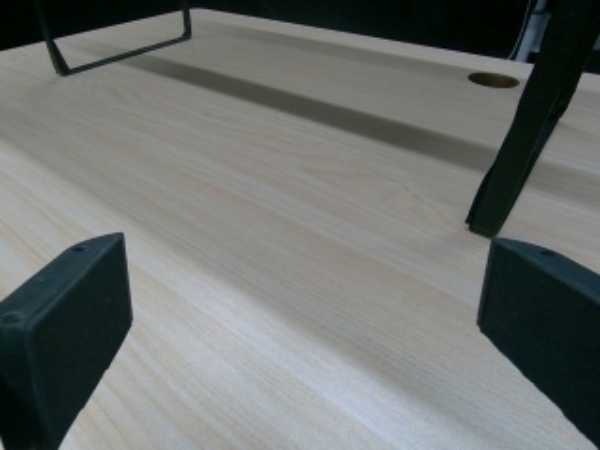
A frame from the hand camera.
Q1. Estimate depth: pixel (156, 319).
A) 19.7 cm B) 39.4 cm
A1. A

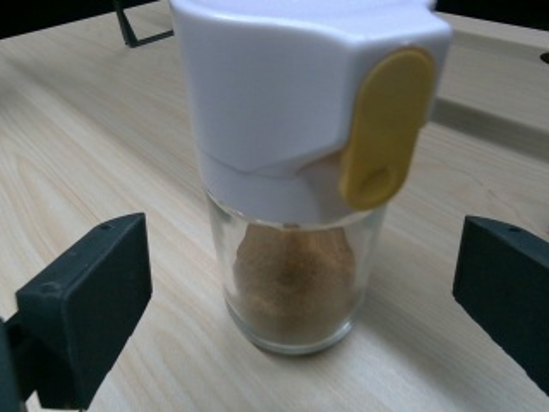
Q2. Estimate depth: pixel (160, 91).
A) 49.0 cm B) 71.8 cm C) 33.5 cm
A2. C

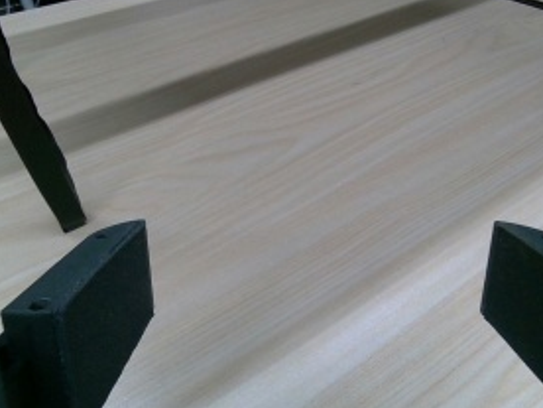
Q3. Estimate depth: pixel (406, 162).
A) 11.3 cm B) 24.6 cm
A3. B

